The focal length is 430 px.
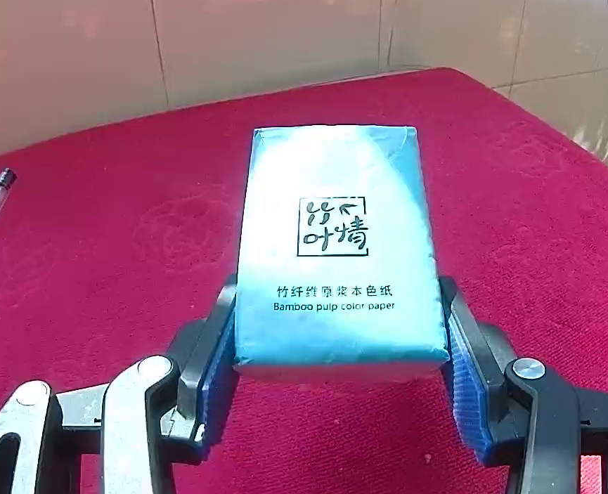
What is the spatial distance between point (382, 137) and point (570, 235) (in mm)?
143

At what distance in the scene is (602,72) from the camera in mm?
514

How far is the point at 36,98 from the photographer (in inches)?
11.00

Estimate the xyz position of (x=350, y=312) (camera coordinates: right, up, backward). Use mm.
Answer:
(10, -15, -97)

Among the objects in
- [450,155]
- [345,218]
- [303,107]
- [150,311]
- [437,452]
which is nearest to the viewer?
[345,218]

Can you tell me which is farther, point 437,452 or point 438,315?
point 437,452

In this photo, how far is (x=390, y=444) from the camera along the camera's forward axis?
138 millimetres

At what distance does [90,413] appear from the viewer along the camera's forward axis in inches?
3.00

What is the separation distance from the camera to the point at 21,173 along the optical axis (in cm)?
27.0

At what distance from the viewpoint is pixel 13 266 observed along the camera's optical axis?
0.206 meters

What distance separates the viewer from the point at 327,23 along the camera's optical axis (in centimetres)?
33.0

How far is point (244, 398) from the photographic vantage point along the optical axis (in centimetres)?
15.4

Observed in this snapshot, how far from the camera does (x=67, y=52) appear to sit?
268 millimetres

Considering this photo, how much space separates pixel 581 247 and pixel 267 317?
0.178 metres

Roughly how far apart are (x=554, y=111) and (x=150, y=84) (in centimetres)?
53.0

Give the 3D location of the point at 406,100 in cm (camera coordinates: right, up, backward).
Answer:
(7.8, 11.1, -30.9)

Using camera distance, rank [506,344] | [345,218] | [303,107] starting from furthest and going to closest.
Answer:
[303,107], [345,218], [506,344]

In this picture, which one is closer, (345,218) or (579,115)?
(345,218)

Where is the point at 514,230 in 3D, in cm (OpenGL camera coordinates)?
(10.8, 0.6, -20.5)

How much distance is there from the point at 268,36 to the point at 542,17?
339 mm

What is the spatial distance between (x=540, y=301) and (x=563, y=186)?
3.75 inches

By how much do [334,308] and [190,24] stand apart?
0.282m

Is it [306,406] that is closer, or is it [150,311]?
[306,406]
